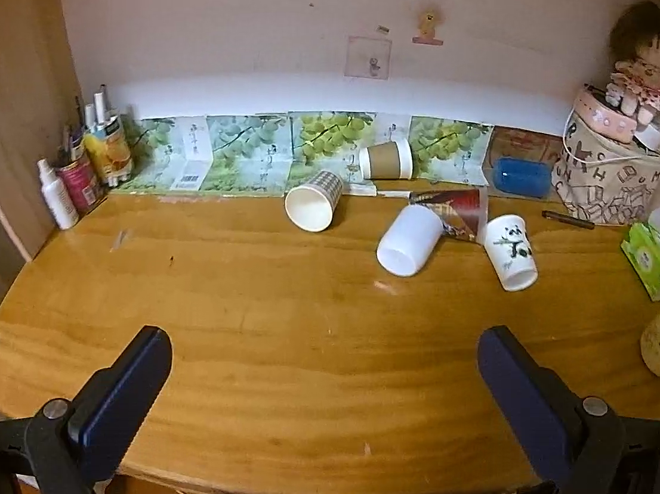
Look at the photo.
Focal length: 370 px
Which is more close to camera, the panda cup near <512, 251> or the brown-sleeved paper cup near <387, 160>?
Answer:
It looks like the panda cup is nearer.
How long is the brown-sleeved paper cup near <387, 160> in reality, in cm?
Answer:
8.8 centimetres end to end.
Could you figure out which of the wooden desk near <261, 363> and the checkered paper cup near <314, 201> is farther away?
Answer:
The checkered paper cup, I'd say.
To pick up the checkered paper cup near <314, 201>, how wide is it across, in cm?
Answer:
I'd say 7.0 centimetres.
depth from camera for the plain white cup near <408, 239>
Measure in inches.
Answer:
The camera is 17.5 inches from the plain white cup near <408, 239>.
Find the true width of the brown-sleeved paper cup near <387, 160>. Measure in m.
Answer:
0.061 metres, roughly.
